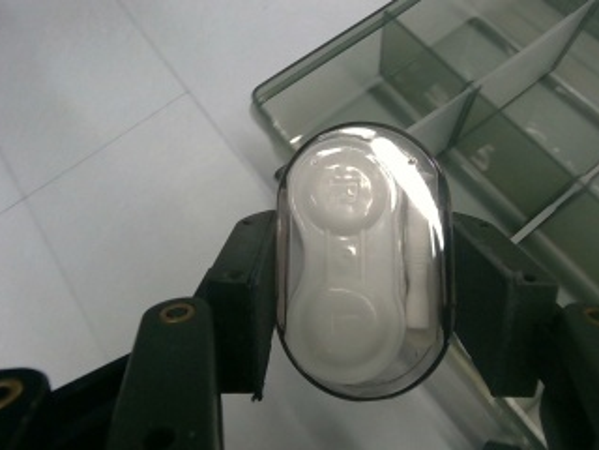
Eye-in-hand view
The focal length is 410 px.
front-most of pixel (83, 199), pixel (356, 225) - Pixel (356, 225)
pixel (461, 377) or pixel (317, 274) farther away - Pixel (461, 377)
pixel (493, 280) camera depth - 2.8 inches
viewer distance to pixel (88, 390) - 2.5 inches
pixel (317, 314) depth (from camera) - 3.0 inches
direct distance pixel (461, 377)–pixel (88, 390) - 4.9 inches
